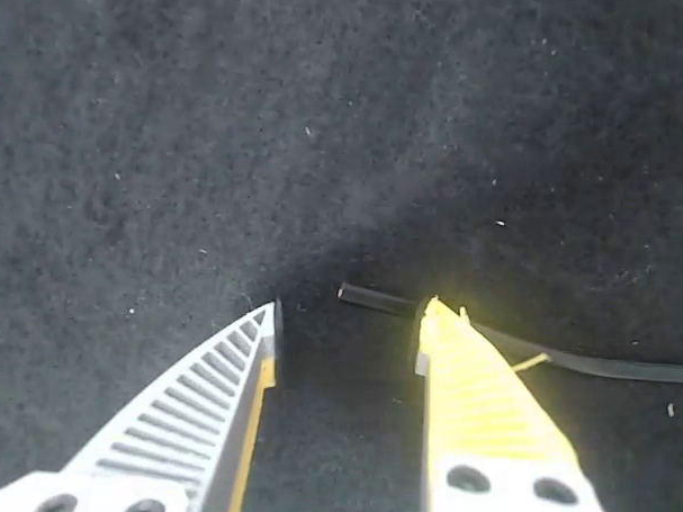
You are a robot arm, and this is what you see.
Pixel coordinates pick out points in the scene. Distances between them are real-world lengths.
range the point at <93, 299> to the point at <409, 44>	0.086 meters
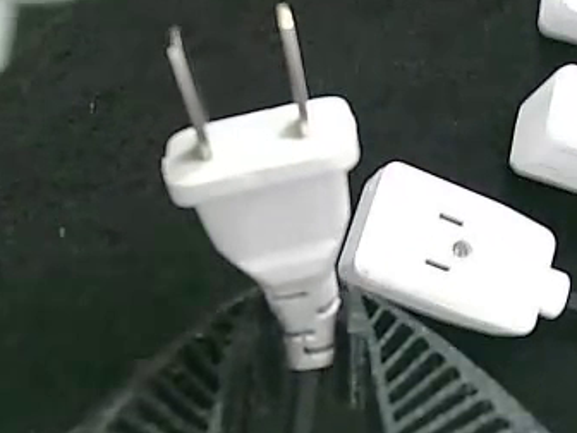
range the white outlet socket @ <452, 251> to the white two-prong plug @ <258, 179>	0.091 meters
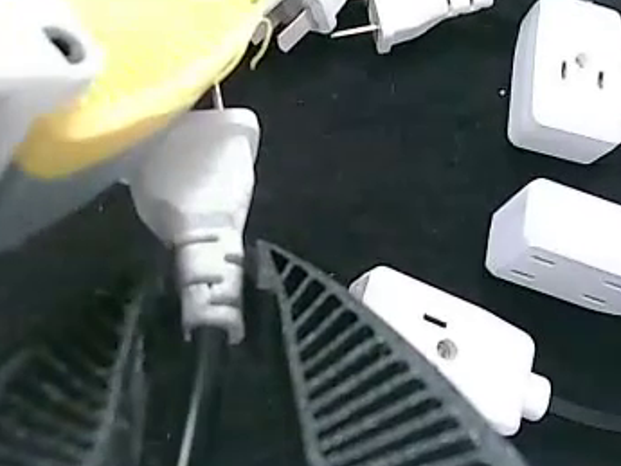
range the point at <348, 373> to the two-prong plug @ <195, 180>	0.045 meters
